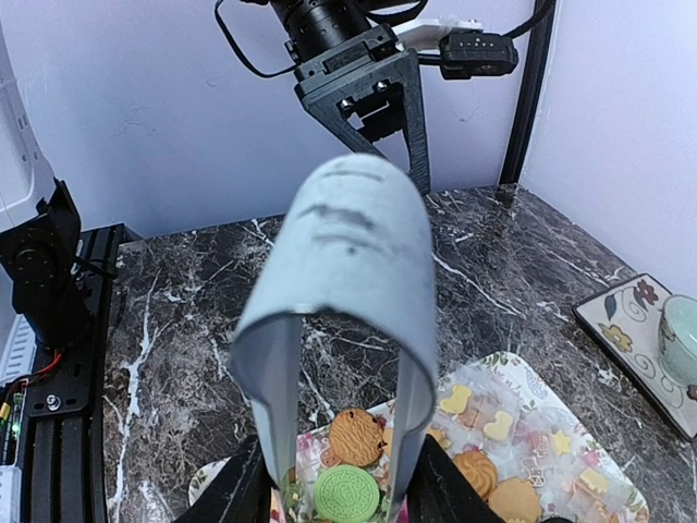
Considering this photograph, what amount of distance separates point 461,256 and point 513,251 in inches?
3.44

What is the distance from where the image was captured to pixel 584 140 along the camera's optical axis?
20.98 inches

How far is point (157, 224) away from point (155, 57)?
24.0cm

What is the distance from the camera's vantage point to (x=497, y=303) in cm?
39.1

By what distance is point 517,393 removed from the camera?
288mm

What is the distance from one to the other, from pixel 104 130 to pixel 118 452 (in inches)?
15.29

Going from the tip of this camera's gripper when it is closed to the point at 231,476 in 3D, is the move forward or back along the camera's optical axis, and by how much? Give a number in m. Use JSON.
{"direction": "back", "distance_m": 0.023}

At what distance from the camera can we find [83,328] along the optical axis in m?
0.297

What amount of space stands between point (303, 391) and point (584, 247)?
1.572 feet

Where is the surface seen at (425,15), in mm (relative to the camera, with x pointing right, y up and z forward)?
(131, 373, 470)

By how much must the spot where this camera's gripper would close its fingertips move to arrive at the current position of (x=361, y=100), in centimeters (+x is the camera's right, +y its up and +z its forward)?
(1.2, 14.0, 9.7)

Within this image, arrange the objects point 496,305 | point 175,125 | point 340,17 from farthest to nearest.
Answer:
1. point 175,125
2. point 496,305
3. point 340,17

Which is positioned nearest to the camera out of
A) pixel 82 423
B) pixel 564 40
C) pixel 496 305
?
pixel 82 423

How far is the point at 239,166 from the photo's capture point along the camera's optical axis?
19.78 inches

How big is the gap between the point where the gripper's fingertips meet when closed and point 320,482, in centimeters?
16.0

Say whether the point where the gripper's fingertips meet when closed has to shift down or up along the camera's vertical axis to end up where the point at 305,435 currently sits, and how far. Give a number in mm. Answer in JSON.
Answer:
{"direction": "down", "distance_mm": 70}

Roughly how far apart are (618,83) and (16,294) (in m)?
0.808

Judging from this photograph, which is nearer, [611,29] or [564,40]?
[611,29]

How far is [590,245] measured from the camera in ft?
1.659

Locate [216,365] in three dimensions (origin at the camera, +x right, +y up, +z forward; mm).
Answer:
(-107, -90, 308)

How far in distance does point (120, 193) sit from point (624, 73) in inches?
31.15

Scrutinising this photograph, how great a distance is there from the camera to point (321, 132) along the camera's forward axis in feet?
1.705

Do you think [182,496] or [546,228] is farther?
[546,228]

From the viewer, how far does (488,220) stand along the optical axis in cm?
54.3

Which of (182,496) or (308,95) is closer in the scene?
(308,95)

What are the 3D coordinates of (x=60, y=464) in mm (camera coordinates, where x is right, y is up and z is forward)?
(-220, -160, 208)

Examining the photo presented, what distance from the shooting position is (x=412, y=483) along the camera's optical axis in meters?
0.080
